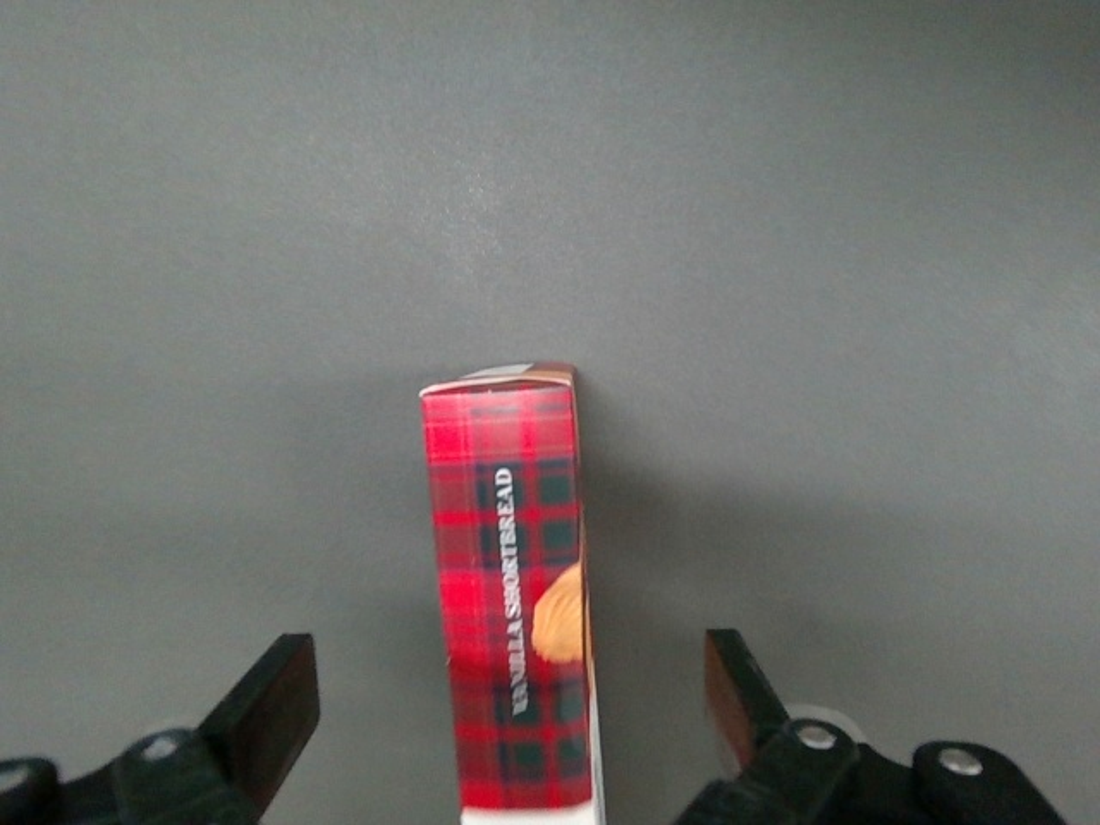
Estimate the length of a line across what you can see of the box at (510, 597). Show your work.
True size ≈ 4.1 cm
Edges: (441, 602), (585, 592)
Size in the image = √((585 - 441)² + (602 - 592)²) = 144 px
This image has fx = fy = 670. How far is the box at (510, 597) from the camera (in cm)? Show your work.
Depth = focal length × true size / size in the image = 670 × 4.1 / 144 = 19.1 cm
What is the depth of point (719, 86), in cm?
26.2
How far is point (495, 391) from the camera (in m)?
0.182
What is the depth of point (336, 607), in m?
0.287
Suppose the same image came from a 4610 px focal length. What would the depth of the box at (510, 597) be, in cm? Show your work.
Depth = focal length × true size / size in the image = 4610 × 4.1 / 144 = 131.3 cm
